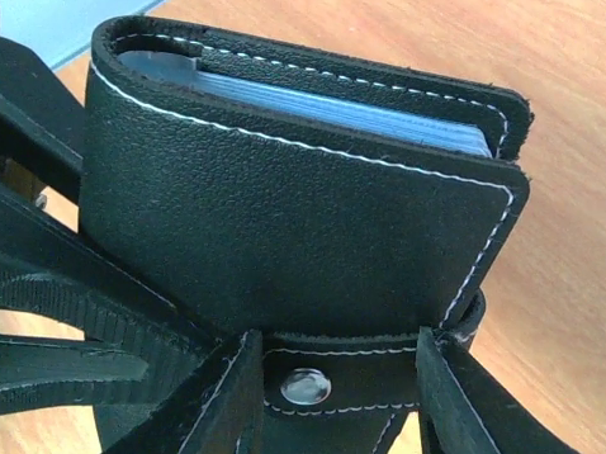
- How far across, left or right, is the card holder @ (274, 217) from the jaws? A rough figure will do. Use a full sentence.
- In the left-right direction, the card holder @ (274, 217) is displaced from the claw by 0.01 meters to the left.
